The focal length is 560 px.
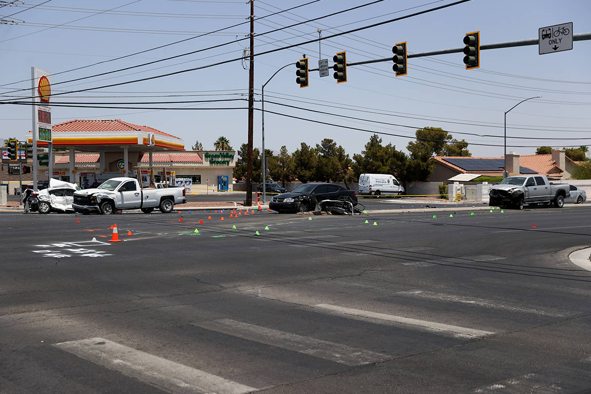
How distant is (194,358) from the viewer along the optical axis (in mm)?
5835

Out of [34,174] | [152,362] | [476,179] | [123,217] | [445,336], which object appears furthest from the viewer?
[476,179]

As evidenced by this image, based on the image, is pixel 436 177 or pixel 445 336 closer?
pixel 445 336

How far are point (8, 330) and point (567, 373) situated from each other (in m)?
6.33

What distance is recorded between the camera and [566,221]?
2568 centimetres

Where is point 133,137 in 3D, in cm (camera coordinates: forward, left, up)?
(4843, 1390, 508)

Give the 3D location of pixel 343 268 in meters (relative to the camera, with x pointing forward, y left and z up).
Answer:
(12.43, -1.05, -1.57)

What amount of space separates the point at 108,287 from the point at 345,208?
66.2 ft

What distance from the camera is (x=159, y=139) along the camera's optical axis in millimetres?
51809

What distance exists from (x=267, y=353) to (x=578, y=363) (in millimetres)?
3195

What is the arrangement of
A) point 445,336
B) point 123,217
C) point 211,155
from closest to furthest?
point 445,336 → point 123,217 → point 211,155

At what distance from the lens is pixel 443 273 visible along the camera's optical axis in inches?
468

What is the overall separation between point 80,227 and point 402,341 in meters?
17.2

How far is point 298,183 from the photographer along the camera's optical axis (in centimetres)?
7869

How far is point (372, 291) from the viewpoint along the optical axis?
9.80 metres

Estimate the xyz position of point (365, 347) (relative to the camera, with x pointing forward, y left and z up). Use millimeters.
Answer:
(6261, -779, -1674)

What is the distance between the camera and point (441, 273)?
11.9m

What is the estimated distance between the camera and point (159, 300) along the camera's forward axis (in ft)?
29.0

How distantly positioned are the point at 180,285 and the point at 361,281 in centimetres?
339

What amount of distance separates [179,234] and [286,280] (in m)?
8.63

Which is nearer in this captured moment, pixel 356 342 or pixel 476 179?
pixel 356 342

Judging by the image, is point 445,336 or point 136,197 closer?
point 445,336

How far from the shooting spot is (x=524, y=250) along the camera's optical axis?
15.7 metres
